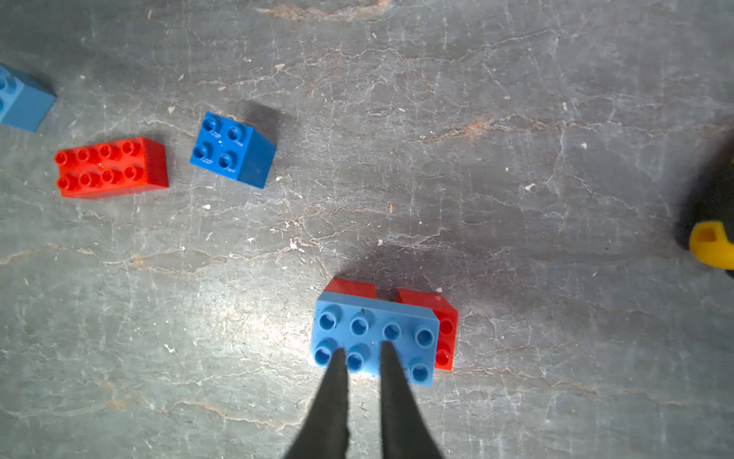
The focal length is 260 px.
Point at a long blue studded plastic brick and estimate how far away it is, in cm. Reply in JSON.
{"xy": [355, 322], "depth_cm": 13.1}
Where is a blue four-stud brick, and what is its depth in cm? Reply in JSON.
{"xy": [233, 150], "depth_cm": 15.7}
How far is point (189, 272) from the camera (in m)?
0.196
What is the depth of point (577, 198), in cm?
18.6
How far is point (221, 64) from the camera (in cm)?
19.9
